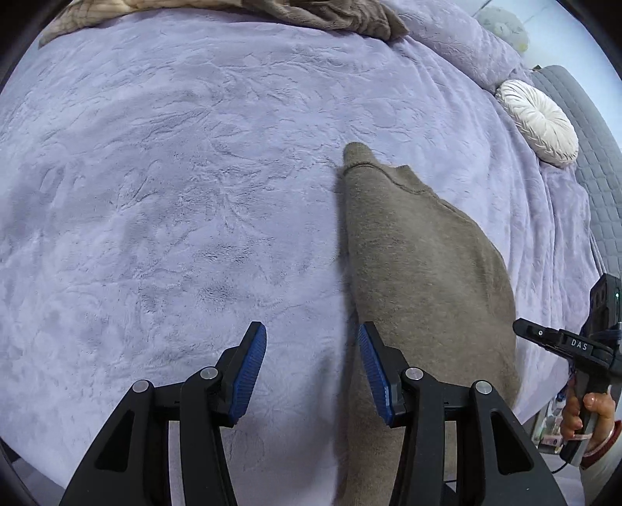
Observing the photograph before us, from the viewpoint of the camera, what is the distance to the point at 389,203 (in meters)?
0.159

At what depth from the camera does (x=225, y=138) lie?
0.498 feet

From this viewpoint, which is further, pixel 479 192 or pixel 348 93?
pixel 479 192

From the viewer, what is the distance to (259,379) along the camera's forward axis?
123mm

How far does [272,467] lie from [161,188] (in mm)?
199

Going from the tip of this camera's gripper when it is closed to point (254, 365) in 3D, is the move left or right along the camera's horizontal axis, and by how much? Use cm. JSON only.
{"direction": "left", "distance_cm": 2.3}

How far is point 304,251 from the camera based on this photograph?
0.483ft

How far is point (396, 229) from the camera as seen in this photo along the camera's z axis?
0.152m

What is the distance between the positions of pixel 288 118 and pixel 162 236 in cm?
13.1

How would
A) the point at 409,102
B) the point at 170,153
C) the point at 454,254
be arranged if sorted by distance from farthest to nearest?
the point at 409,102
the point at 454,254
the point at 170,153

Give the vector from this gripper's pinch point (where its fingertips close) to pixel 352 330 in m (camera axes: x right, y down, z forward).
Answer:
(0.026, 0.008, 0.017)

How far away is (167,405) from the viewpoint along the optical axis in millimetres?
55

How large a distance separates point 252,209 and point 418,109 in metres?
0.252

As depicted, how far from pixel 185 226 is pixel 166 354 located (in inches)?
3.09

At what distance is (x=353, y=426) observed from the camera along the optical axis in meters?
0.120

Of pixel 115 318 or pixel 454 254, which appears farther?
pixel 454 254

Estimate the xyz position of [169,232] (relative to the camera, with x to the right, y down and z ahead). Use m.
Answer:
(-0.089, -0.020, 0.129)

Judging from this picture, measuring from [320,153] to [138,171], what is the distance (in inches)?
5.42

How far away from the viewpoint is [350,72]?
209 mm

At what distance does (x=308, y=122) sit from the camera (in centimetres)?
17.2

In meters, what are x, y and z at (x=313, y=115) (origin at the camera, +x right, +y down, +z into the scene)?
(0.001, -0.128, 0.176)

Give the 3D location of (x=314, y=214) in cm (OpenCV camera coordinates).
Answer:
(0.1, -3.3, 15.5)

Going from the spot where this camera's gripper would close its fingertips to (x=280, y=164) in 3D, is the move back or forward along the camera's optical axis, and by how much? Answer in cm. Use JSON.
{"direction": "forward", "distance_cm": 2.6}

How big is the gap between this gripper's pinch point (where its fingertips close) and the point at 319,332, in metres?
0.011

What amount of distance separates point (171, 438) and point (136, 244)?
120 mm

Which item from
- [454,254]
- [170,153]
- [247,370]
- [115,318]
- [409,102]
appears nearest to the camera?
[247,370]

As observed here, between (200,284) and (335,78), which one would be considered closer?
(200,284)
